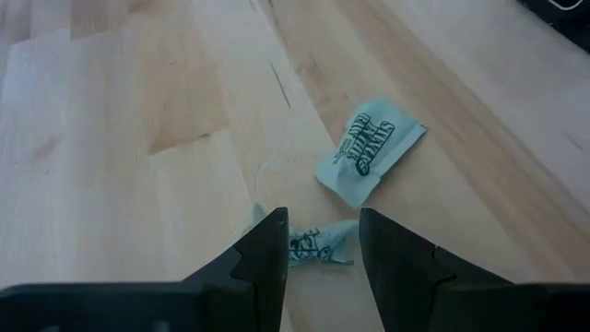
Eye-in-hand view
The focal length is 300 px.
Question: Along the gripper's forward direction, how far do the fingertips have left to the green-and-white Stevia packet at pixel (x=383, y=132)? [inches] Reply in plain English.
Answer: In the pointing direction, the distance still to close between the jaws and the green-and-white Stevia packet at pixel (x=383, y=132) is 1.5 inches.

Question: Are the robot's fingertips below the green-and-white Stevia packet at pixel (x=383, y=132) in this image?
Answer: Yes.

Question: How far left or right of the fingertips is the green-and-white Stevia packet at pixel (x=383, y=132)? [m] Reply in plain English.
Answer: The arm's lateral step to align the jaws with the green-and-white Stevia packet at pixel (x=383, y=132) is 0.029 metres to the right.

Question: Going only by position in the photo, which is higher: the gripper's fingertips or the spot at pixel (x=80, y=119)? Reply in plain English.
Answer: In the photo, the spot at pixel (x=80, y=119) appears higher than the gripper's fingertips.

